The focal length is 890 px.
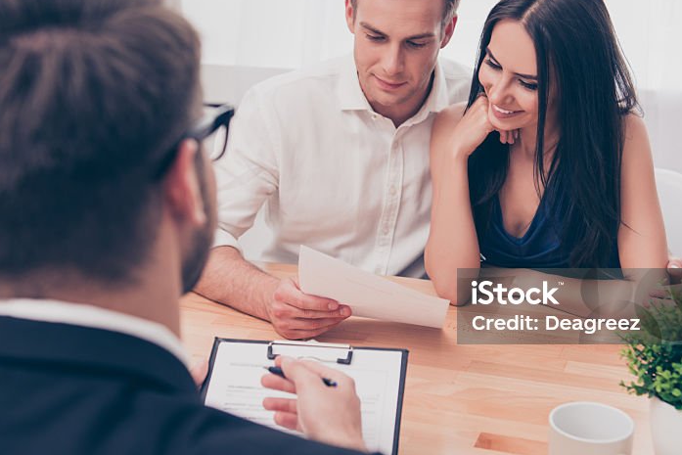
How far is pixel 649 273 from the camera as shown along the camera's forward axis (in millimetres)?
1591

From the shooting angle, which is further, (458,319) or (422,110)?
(422,110)

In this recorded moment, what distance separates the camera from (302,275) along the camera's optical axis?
4.32 ft

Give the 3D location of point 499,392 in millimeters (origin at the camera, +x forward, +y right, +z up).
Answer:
(1208, 215, -224)

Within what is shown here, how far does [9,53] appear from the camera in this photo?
583 mm

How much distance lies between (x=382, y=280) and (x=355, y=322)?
16cm

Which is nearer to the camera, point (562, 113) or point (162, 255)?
point (162, 255)

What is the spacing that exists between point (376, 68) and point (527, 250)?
18.6 inches

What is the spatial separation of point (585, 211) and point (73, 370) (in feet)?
4.09

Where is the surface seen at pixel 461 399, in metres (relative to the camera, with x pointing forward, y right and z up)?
(1.19, 0.16, -0.23)

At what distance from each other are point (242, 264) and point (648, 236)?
0.75 meters

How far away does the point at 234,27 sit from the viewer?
3042 millimetres

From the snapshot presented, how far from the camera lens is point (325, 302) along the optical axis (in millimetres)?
1340

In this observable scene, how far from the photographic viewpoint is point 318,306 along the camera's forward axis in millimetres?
1339

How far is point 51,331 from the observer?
626 millimetres

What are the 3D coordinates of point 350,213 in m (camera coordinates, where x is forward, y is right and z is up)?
(1.90, 0.02, 0.03)

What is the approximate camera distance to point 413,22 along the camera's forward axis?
5.51 ft

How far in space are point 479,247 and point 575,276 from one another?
239 millimetres

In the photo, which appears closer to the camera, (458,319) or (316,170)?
(458,319)

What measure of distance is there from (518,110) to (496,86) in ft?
0.20

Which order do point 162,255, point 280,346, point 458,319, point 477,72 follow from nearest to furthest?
1. point 162,255
2. point 280,346
3. point 458,319
4. point 477,72

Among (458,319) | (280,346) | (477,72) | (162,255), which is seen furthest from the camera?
(477,72)

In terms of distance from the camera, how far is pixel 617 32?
251cm
